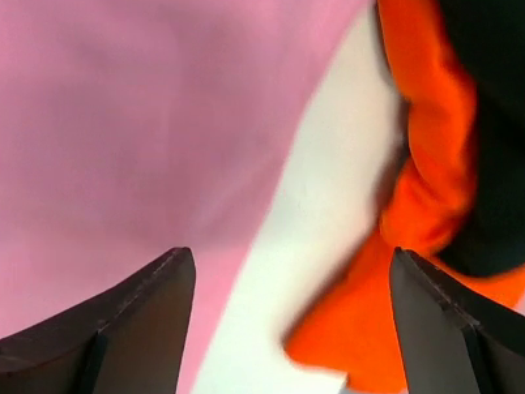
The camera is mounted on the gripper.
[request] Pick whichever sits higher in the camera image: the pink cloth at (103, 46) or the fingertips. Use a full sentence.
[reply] The pink cloth at (103, 46) is higher in the camera image.
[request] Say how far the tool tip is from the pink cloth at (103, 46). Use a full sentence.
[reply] The gap from the gripper tips to the pink cloth is around 8.7 cm.
